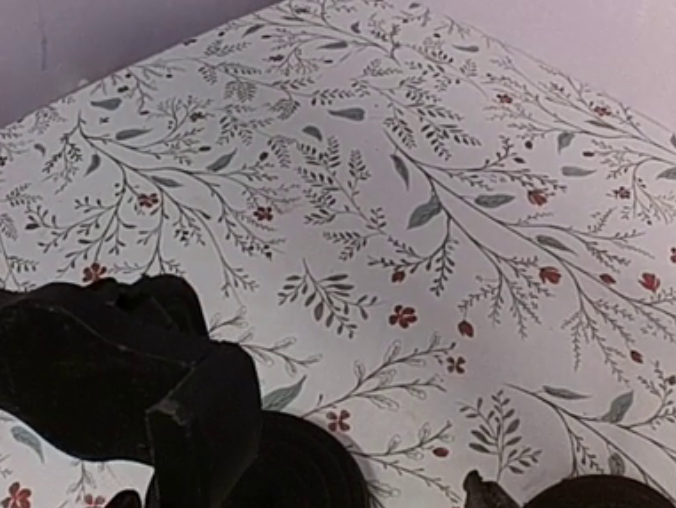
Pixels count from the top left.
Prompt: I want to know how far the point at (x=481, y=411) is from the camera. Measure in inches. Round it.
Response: 13 inches.

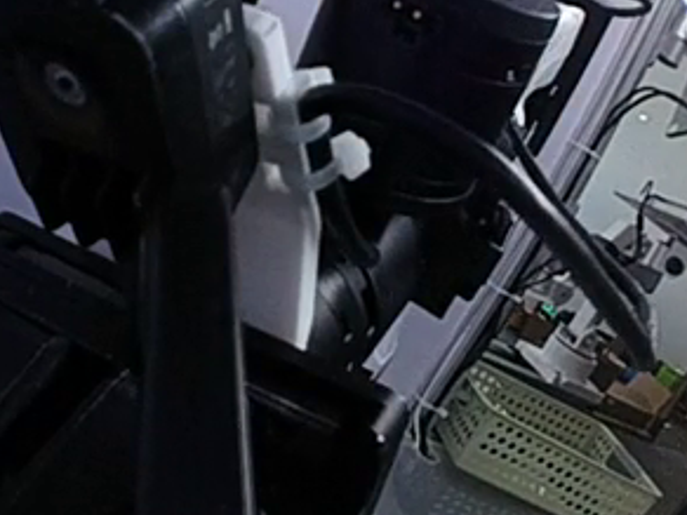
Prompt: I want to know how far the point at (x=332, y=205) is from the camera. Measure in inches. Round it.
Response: 7 inches.

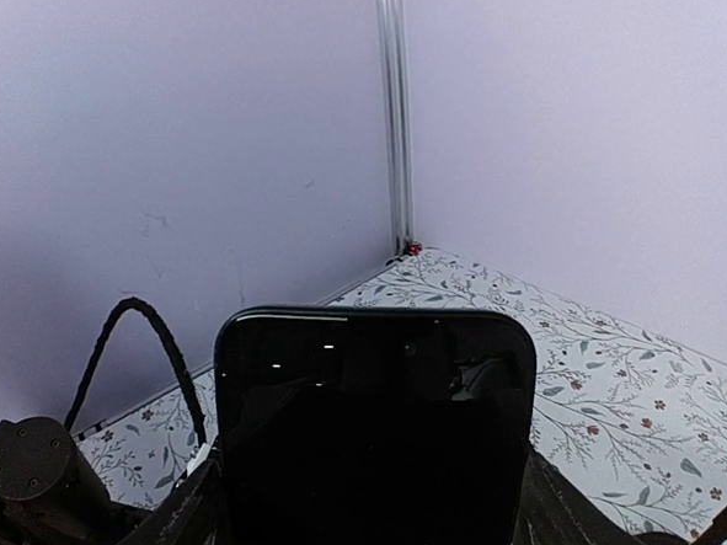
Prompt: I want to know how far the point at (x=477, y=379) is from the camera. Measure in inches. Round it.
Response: 3 inches.

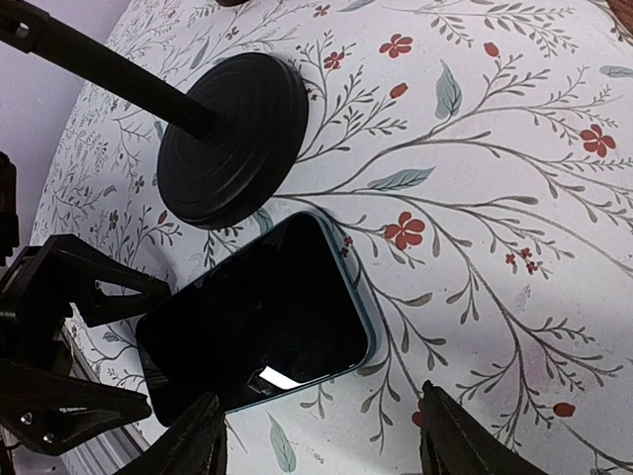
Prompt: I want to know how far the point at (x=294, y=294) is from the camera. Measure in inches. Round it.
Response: 6 inches.

